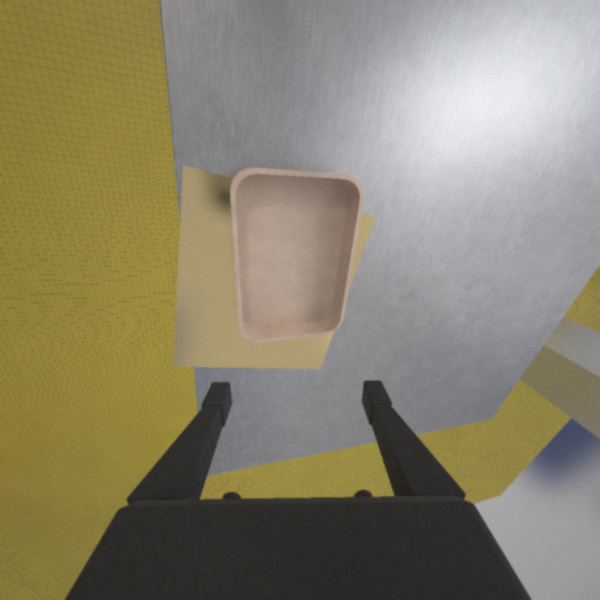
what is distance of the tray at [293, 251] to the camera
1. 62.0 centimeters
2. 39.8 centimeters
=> 2
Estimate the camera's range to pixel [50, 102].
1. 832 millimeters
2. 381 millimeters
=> 1
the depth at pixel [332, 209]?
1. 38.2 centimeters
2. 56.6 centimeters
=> 1
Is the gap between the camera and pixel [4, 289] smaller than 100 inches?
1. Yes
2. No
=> 1
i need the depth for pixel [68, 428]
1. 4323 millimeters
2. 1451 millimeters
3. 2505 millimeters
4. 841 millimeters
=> 2
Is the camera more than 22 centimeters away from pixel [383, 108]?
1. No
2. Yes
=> 2
